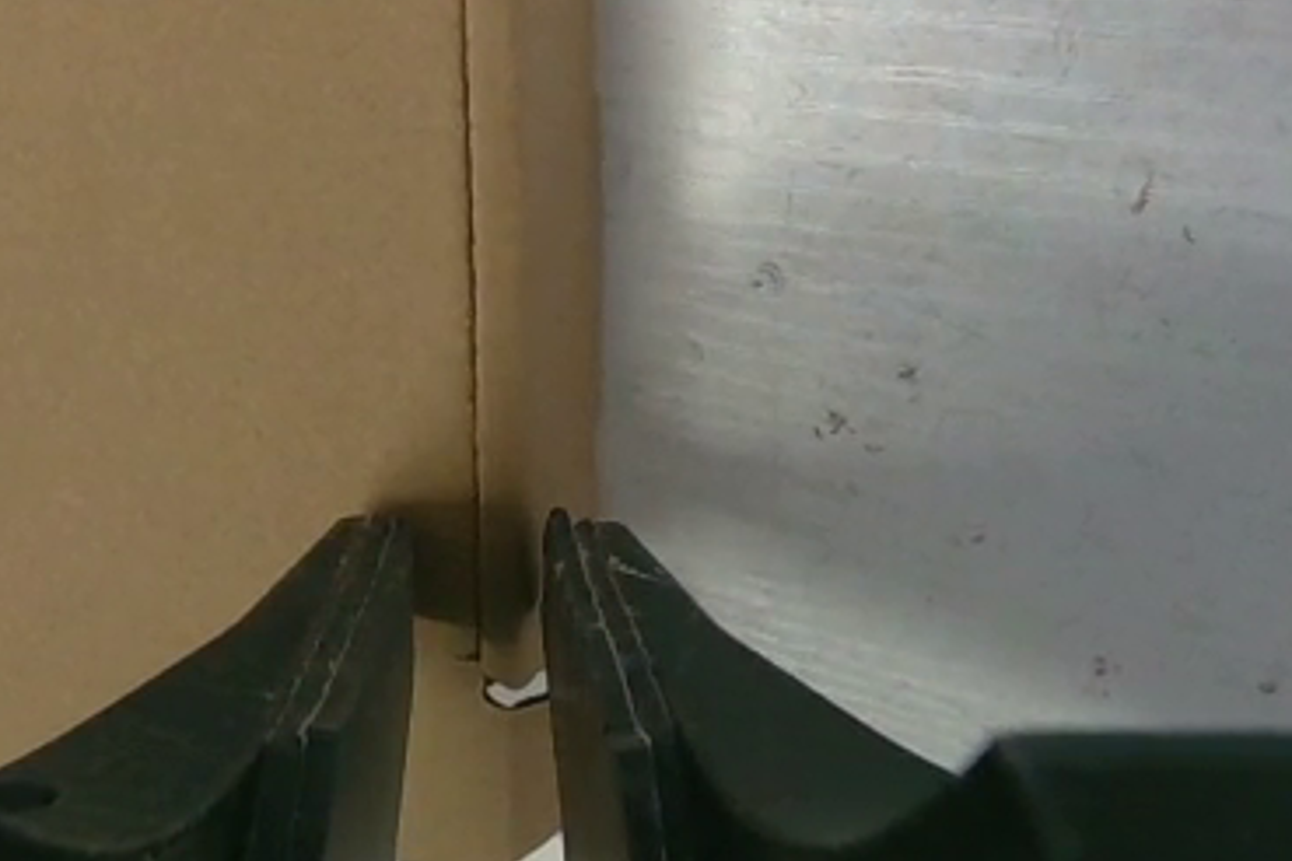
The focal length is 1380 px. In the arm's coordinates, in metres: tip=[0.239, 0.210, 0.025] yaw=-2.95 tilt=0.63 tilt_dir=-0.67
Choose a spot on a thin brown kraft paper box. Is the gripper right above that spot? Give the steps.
Thin brown kraft paper box: at (68, 260)
Going straight down, the gripper lands at: (459, 483)
Gap right in the image ≈ -0.044 m
Gap up in the image ≈ 0.021 m
Image right, in the arm's axes = (cos(yaw), sin(yaw)) = (cos(-2.95), sin(-2.95)) = (-0.982, -0.190)
Image up, in the arm's axes = (-sin(yaw), cos(yaw)) = (0.190, -0.982)
Move = gap right * image right + gap up * image up = -0.044 * (-0.982, -0.190) + 0.021 * (0.190, -0.982) = (0.047, -0.012) m
Target = tip + move = (0.239, 0.210) + (0.047, -0.012) = (0.286, 0.198) m
Length of the move = sqrt(0.047^2 + (-0.012)^2) = 0.049 m
Lined up (within 0.02 m)? 0.049 >= 0.02, so no
